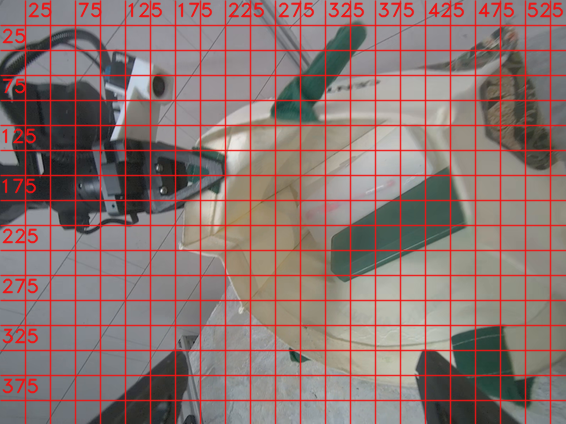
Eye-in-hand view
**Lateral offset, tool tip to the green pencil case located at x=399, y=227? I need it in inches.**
right by 4.2 inches

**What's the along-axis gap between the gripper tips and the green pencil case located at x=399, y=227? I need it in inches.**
7.0 inches

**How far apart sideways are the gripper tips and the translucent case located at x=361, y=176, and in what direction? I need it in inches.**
right by 2.9 inches

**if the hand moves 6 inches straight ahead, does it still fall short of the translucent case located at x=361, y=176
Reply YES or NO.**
YES

